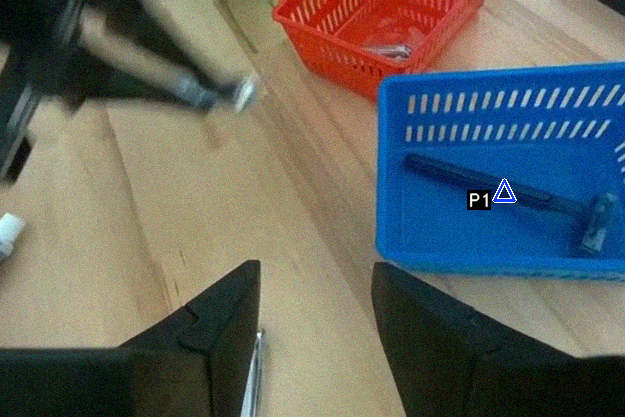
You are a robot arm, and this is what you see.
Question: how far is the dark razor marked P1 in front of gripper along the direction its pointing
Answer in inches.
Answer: around 4.5 inches

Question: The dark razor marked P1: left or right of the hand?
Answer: right

